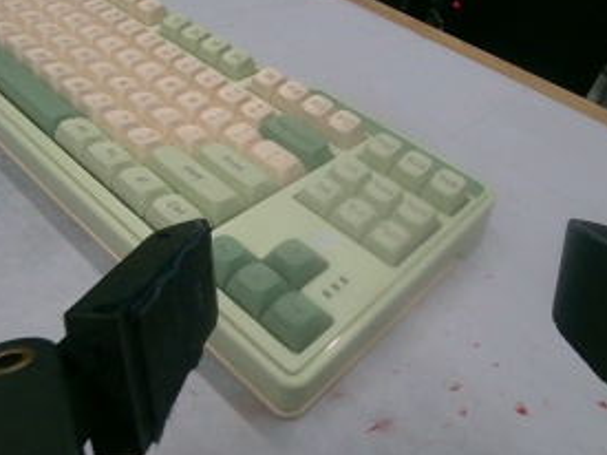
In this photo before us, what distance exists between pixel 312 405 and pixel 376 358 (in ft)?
0.114

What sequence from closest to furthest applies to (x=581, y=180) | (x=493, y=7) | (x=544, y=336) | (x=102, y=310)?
(x=102, y=310), (x=544, y=336), (x=581, y=180), (x=493, y=7)

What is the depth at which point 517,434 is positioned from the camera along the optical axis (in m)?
0.175

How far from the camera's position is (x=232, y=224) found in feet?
0.668

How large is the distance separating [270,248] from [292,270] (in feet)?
0.060

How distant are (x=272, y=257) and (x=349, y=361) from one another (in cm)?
5.0

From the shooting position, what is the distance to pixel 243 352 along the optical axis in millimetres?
165

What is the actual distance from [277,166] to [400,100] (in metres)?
0.182

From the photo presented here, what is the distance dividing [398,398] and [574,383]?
8.2 centimetres

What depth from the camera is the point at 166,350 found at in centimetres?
7.9

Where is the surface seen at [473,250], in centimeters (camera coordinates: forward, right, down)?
(24.9, 9.1, 1.2)

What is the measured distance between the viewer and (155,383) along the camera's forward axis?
0.075m

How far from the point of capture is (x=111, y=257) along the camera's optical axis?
21.1cm

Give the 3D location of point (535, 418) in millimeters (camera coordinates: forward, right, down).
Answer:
(181, 92, 76)

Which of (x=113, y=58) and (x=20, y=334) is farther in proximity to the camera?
(x=113, y=58)

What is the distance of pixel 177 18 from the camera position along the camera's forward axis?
315 millimetres

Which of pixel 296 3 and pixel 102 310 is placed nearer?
pixel 102 310

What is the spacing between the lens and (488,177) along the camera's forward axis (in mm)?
306

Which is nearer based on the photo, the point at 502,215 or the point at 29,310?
the point at 29,310

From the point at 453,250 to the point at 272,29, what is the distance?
299 mm

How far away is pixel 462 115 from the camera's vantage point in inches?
14.41

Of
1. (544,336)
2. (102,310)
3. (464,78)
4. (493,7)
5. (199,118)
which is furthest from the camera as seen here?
(493,7)

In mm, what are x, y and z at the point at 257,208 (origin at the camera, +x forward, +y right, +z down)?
(211, -19, -8)
